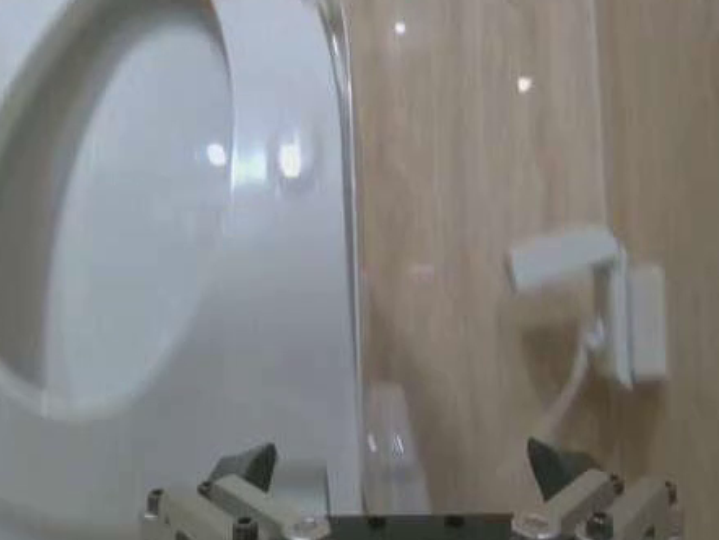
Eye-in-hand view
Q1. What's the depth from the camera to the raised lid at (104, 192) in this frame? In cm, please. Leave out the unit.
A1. 45.6

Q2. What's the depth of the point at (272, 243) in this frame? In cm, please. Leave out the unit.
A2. 34.3

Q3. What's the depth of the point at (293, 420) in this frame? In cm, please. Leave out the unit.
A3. 34.0

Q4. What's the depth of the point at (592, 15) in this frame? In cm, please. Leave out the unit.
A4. 66.3

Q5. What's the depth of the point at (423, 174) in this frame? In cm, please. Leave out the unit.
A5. 70.7

